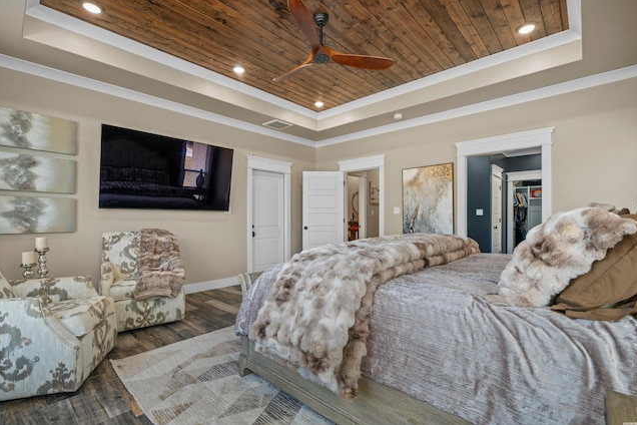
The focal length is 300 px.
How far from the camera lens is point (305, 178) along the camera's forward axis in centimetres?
557

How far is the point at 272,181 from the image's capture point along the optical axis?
548 centimetres

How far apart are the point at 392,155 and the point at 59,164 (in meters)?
4.45

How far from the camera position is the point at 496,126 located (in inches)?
158

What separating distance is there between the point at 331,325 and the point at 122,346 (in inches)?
87.7

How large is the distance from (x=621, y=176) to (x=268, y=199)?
472cm

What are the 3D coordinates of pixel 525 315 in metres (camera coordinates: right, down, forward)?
(0.76, 0.38, 1.10)

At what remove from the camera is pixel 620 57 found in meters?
2.92

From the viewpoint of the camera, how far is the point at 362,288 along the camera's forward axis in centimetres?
142

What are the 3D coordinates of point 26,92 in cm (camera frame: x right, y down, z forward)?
(-303, -124, 308)

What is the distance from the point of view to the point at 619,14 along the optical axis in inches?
90.0

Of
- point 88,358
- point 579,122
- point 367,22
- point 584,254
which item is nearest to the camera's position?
point 584,254

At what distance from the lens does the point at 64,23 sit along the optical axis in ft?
9.21

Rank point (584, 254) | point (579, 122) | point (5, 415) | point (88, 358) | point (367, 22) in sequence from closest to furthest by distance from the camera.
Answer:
point (584, 254), point (5, 415), point (88, 358), point (367, 22), point (579, 122)

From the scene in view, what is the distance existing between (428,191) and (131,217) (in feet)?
13.7

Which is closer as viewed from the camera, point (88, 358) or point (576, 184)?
point (88, 358)

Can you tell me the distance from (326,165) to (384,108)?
187 cm

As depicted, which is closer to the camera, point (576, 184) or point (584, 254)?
point (584, 254)

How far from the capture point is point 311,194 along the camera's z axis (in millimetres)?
5581

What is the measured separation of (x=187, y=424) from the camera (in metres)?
1.61

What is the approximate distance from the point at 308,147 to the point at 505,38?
3.67 metres

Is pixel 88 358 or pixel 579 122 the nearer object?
pixel 88 358

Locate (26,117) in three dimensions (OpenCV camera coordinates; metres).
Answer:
(-2.96, -0.96, 3.01)
